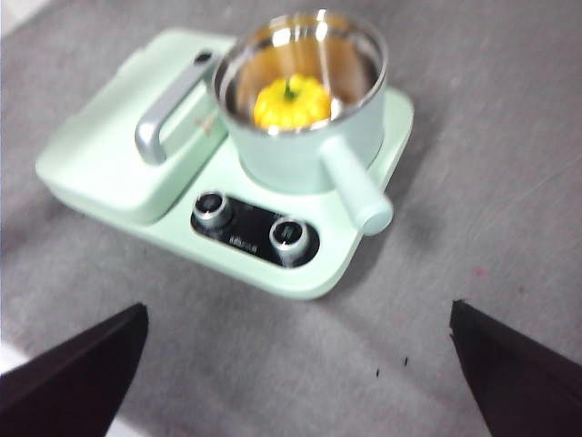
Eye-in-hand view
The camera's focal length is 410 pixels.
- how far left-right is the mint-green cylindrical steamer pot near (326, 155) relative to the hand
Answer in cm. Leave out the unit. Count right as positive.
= 2.2
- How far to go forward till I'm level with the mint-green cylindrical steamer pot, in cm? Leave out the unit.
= 23.0
